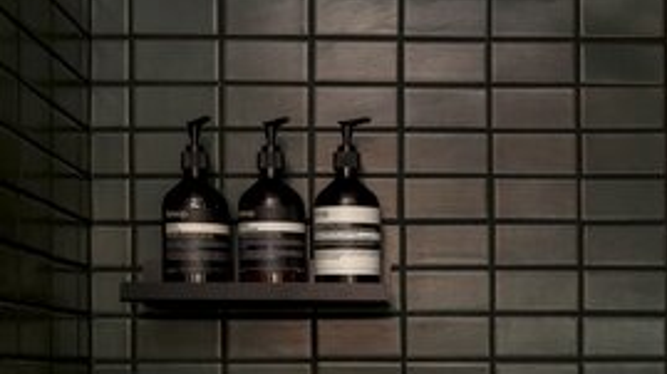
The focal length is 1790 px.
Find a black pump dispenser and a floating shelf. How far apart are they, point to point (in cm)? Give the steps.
Black pump dispenser: pixel (194, 219), depth ~ 222.7 cm
Floating shelf: pixel (254, 298), depth ~ 219.1 cm
Difference across the image ~ 12.8 cm
Depth difference = 222.7 - 219.1 = 3.6 cm
Distance = sqrt(difference across the image**2 + depth difference**2) = sqrt(12.8**2 + 3.6**2) = 13.3 cm
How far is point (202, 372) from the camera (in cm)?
232.5
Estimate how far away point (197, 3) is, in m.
2.329
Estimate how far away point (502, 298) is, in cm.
233.6
